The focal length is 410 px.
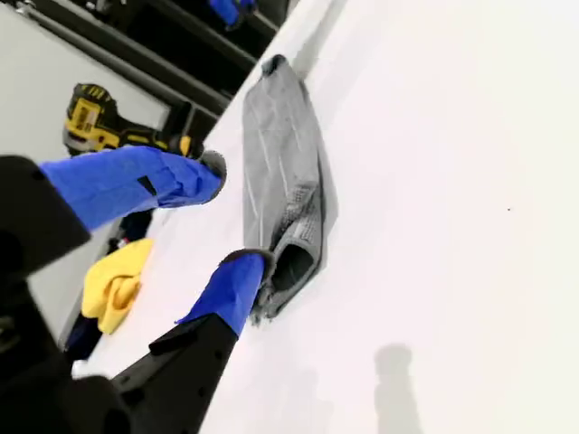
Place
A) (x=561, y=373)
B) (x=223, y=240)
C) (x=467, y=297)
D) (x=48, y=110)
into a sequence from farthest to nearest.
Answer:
(x=48, y=110)
(x=223, y=240)
(x=467, y=297)
(x=561, y=373)

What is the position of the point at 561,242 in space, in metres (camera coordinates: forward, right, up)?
(0.139, 0.091, -0.009)

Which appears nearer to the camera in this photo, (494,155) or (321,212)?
(494,155)

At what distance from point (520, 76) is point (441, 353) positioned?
5.07 inches

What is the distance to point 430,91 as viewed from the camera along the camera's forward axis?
0.242m

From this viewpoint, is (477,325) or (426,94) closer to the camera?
(477,325)

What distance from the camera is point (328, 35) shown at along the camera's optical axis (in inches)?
16.78

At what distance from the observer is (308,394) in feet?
0.714

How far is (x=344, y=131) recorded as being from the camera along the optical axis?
1.025 feet

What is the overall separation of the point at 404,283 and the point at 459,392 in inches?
2.23

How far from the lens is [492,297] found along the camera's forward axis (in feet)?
0.499

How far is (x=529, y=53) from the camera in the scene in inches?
7.37

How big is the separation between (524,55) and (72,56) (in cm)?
131.6

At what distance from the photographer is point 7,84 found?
109.0cm

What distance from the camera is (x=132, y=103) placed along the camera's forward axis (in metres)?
1.302

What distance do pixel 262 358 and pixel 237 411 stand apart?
3.9 cm

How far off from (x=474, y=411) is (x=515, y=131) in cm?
11.5

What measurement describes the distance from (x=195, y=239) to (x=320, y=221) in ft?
1.109

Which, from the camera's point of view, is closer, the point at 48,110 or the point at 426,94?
the point at 426,94

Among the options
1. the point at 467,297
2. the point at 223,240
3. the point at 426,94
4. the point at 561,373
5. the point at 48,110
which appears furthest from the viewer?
the point at 48,110

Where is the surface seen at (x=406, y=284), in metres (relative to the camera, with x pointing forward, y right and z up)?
(0.192, 0.054, -0.032)

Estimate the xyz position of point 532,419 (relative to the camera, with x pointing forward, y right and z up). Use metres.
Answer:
(0.123, 0.072, -0.061)

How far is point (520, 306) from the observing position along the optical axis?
0.465 feet
